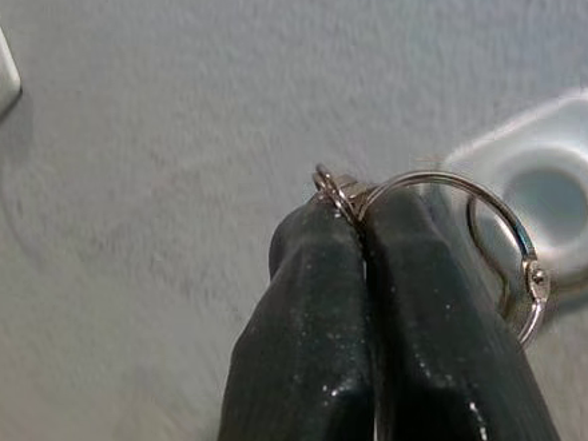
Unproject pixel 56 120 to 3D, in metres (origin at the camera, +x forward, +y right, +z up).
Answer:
(0.204, -0.088, 0.037)

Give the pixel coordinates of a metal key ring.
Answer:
(491, 246)

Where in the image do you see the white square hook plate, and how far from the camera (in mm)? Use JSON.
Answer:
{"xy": [577, 185], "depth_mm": 100}

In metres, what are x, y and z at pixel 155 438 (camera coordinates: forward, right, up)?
(0.197, -0.049, -0.077)

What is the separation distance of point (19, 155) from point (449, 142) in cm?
18.0

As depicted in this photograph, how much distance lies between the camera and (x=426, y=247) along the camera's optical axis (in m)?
0.084

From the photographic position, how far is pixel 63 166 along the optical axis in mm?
206

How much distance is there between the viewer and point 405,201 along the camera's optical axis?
11.4 centimetres

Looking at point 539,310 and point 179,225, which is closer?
point 539,310

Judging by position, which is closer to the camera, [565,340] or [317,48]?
[565,340]

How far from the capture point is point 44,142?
0.211 meters

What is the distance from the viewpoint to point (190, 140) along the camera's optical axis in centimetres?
16.6

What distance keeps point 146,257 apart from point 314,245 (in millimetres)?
119

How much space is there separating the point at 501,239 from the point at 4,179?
0.202 m

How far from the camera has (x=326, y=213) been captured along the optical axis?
0.374 ft

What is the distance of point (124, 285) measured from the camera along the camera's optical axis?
195 mm

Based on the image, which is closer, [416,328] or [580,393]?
[416,328]

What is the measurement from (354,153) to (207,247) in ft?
0.202

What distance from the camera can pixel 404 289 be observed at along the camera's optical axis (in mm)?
68
